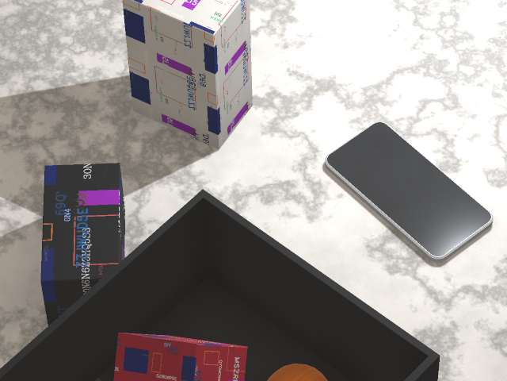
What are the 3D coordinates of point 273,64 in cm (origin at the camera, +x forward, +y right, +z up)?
(208.0, 2.0, 12.2)

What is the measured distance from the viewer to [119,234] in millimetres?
1869

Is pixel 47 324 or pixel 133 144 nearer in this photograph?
pixel 47 324

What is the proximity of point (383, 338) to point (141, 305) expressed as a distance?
8.75 inches

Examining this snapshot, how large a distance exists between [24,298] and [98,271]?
0.344 feet

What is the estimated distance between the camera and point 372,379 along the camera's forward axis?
1822mm

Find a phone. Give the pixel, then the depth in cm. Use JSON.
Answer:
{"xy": [409, 191], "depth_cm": 197.1}

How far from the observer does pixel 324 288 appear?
1779 millimetres

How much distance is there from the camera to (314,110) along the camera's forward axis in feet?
6.703

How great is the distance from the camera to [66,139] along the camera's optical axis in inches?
79.81

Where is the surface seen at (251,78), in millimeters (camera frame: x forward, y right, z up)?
(2016, -2, 105)

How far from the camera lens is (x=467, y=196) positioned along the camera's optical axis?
1.966 metres

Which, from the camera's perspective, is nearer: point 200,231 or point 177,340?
point 177,340

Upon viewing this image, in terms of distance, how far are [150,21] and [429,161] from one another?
0.964 feet

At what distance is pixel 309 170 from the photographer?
199.9cm

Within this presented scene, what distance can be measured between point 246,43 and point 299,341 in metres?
0.287

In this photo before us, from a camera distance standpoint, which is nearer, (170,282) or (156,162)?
(170,282)

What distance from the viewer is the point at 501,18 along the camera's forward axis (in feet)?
6.927
